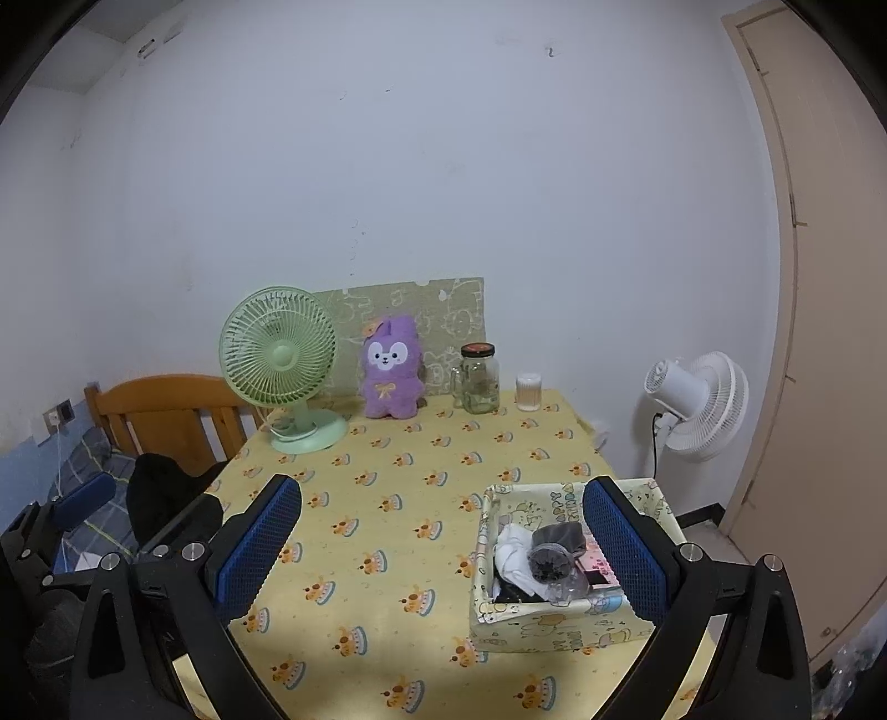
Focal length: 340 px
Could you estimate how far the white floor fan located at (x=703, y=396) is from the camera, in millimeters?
Roughly 639 millimeters.
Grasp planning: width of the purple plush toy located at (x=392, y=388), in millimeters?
122 millimeters or so.
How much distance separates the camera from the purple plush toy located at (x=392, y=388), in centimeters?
It's roughly 72 centimeters from the lens.
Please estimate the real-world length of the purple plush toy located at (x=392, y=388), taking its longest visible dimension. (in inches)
close to 9 inches
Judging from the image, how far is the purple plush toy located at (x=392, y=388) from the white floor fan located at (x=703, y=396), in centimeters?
Around 73 centimeters.
